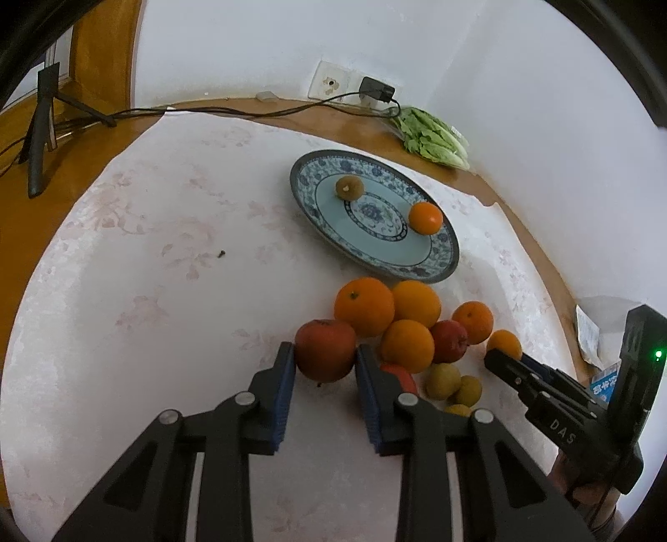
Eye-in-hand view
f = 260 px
Which one, the wall socket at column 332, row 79 or the red apple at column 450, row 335, is not the leftmost of the two? the red apple
Moving the center of a region of interest from the red apple over to the wall socket, is the horizontal move to the right or left? left
Which is safer from a crop that removes the top part of the photo, the brownish-green round fruit at column 348, row 187 or the red apple? the red apple
When a scanner sweeps this picture from top to bottom, does it reach the red apple later than the brownish-green round fruit at column 348, row 187? yes
A robot must accept the correct claim about distance to the camera. Which does it accept: the brownish-green round fruit at column 348, row 187 is nearer or the wall socket is nearer? the brownish-green round fruit is nearer
